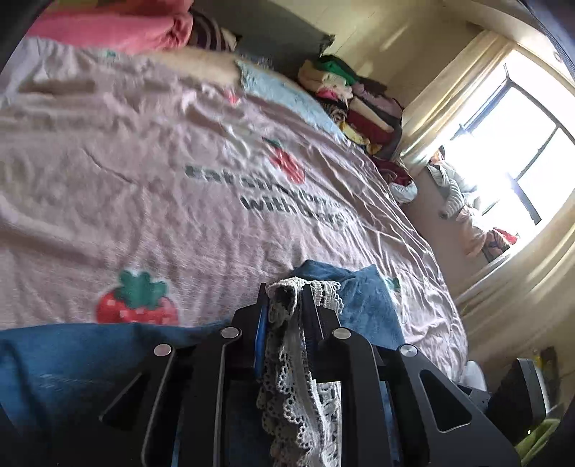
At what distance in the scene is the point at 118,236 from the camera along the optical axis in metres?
0.124

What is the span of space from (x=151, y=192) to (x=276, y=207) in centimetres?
13.3

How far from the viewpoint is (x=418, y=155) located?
1565 millimetres

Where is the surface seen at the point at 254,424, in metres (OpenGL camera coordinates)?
(-0.016, -0.101, -0.086)

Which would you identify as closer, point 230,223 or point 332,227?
point 230,223

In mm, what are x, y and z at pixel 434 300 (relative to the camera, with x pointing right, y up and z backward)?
(310, -133, -370)

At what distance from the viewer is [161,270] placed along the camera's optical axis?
132mm

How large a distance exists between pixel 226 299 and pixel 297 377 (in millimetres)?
77

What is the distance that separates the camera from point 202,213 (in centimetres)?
18.1

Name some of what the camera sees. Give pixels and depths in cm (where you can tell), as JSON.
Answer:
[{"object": "pants", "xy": [363, 302], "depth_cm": 18.0}, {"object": "bed", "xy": [150, 186], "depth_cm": 16.1}, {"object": "window", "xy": [517, 143]}]

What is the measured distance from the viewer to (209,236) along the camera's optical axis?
172mm

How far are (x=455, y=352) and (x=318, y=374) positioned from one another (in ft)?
1.577

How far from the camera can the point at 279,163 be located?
0.318 meters

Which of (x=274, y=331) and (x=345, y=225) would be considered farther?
(x=345, y=225)

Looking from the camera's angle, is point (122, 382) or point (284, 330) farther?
point (284, 330)

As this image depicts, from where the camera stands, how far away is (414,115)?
1517 mm

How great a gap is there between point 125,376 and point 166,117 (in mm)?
284

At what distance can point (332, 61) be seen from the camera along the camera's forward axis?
1.304 m
